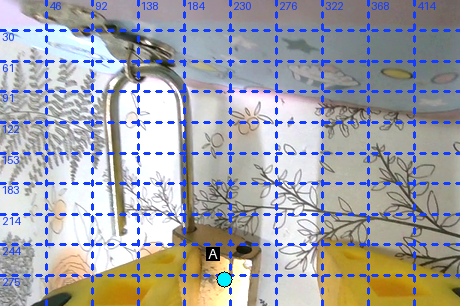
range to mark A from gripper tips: 13 millimetres.
